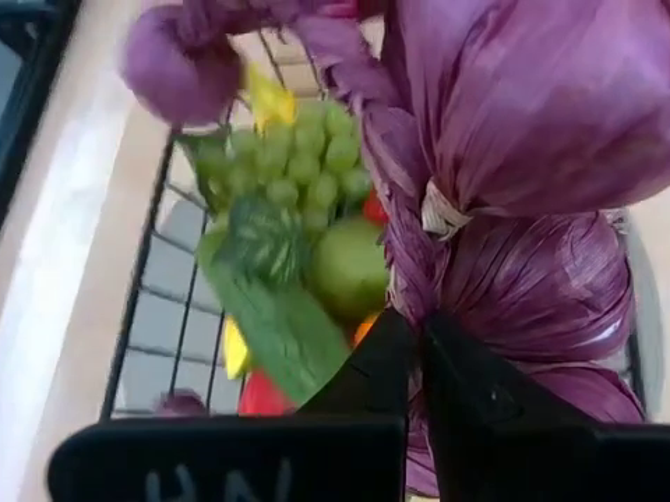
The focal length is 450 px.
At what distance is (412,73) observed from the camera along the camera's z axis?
93mm

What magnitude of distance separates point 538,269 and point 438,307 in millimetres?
25

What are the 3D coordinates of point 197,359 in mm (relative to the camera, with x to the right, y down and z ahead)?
(-98, 78, 335)

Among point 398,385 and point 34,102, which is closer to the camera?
point 398,385

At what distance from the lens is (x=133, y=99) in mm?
450

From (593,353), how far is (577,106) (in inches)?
2.46

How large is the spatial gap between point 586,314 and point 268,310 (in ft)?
0.49

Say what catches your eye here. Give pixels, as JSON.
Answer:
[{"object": "narrow purple strand", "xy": [411, 285]}]

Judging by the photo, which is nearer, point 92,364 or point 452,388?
point 452,388

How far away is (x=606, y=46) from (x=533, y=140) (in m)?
0.02

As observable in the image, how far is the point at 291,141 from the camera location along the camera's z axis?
0.25m

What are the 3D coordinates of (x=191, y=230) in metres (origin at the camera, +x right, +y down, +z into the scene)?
(-0.113, -0.016, 0.372)

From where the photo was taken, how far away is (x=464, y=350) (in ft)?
0.26

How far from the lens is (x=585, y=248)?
0.10 m

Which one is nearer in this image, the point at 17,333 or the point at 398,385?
the point at 398,385

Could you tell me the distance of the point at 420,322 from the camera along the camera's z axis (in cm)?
9.6

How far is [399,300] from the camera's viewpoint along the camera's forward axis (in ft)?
0.35

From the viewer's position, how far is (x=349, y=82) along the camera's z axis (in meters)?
0.10
